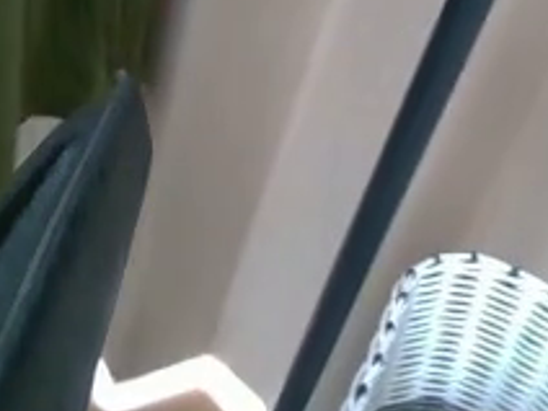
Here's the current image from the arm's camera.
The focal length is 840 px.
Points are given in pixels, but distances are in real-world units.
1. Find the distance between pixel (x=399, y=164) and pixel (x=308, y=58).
Around 32.7 cm, point to point.
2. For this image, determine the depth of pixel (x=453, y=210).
Roughly 71.0 cm.
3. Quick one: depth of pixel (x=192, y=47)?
Close to 75.8 cm.
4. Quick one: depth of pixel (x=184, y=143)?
Its depth is about 83.6 cm.
